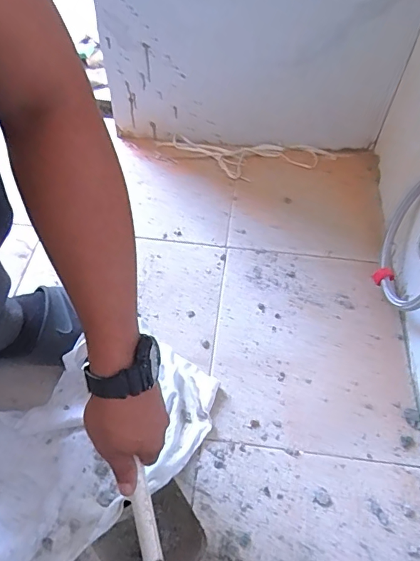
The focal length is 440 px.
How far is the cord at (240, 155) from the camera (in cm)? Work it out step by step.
Edges: (157, 141), (348, 156)
Actual size ≈ 35.3 cm
Apparent size = √((348 - 157)² + (156 - 141)²) = 192 px
Distance from the camera = focal length × actual size / apparent size = 440 × 35.3 / 192 = 80.9 cm
